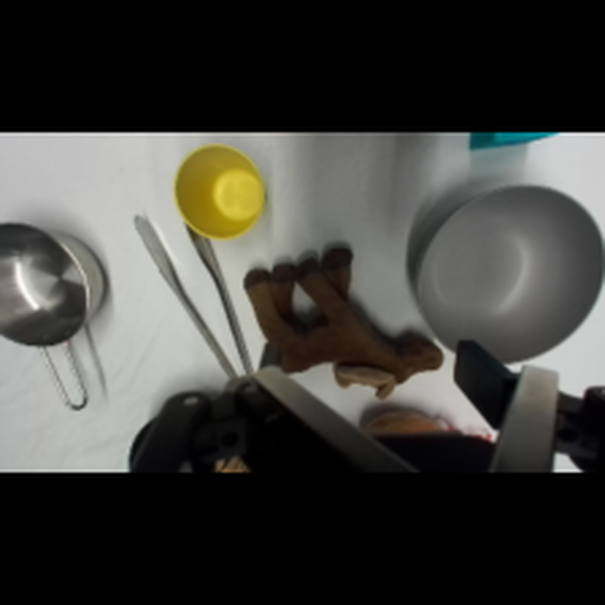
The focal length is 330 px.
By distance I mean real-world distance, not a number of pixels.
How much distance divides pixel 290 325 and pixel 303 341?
0.025 m

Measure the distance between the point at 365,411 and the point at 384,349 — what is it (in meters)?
0.112

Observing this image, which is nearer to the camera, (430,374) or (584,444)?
(584,444)

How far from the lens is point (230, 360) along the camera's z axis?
0.402 meters

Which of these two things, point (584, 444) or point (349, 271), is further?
point (349, 271)

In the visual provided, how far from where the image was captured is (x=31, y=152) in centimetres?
34.7

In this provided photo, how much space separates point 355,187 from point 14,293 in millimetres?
407

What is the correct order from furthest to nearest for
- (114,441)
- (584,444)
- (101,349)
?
(114,441)
(101,349)
(584,444)

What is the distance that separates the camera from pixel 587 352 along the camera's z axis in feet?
1.265

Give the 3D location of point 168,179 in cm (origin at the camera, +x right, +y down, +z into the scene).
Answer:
(-14.5, -13.7, 35.0)

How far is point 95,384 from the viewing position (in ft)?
1.369

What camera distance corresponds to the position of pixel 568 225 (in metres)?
0.307

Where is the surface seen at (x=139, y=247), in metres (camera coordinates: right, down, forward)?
(-0.186, -0.068, 0.370)

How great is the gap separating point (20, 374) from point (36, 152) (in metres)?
0.271

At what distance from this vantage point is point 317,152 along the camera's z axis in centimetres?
34.0

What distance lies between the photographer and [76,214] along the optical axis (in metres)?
0.362

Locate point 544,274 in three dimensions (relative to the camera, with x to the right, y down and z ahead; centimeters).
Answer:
(25.6, -3.5, 34.8)

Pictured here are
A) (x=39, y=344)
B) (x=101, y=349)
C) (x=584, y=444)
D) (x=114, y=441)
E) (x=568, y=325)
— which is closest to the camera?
(x=584, y=444)

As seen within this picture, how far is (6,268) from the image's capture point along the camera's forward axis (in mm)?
371

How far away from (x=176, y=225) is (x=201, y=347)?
0.145 metres

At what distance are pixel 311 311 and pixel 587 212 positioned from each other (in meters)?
0.272

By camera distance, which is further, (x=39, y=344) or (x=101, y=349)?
(x=101, y=349)

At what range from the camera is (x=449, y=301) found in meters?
0.371
